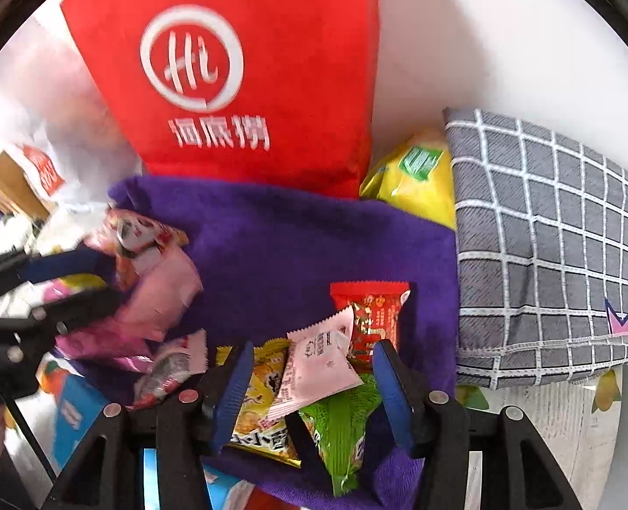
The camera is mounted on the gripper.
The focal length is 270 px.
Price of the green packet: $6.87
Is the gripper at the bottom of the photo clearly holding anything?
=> No, its fingers are apart with small packets lying in view between them, and it isn't clearly gripping any.
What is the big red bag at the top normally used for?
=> It is normally used for carrying things such as shopping.
Estimate how far from the lens the spot at (344, 126) is. In inches, please. Return JSON.
=> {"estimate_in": 6.3}
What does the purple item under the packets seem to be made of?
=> It seems to be made of soft, fuzzy fabric.
How far from the camera would you say the green packet at pixel (343, 420) is? In inches, please. Return JSON.
=> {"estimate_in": 4.4}
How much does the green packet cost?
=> The green packet costs $6.87.
